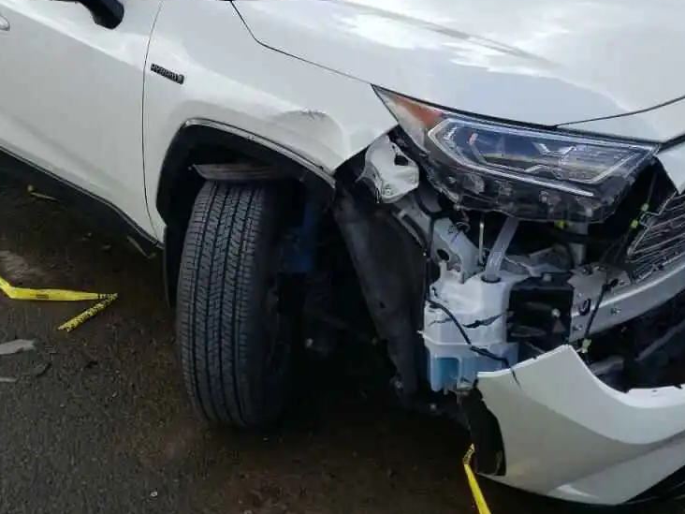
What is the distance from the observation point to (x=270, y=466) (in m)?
2.98

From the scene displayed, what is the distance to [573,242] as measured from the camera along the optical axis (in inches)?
92.1

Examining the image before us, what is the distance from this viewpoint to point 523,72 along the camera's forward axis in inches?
95.6

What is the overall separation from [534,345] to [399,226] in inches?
16.9

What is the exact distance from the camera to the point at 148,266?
13.7 ft

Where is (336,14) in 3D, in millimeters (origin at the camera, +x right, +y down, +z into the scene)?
(-17, -700, 2749)

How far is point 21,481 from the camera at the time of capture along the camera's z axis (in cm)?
293

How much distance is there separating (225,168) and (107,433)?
1.00 meters

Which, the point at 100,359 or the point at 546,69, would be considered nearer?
the point at 546,69

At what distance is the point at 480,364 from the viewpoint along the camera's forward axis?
2315mm

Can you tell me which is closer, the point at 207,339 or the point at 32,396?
the point at 207,339

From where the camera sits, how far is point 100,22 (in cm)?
305

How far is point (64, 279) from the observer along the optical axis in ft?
13.3

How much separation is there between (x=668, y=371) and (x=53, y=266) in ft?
8.72

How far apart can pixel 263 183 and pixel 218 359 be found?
529 mm

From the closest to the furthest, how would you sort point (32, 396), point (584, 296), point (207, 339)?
point (584, 296) → point (207, 339) → point (32, 396)

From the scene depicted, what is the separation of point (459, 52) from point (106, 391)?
172cm

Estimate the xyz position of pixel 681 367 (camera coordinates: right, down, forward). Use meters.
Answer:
(0.88, 0.28, 2.57)

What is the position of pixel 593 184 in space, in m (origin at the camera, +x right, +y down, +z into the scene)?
(0.58, -0.17, 2.23)

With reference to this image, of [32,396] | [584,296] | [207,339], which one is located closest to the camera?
[584,296]

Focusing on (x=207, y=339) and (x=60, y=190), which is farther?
(x=60, y=190)

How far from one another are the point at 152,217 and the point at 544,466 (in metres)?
1.46

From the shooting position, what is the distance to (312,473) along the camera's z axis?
9.72 ft
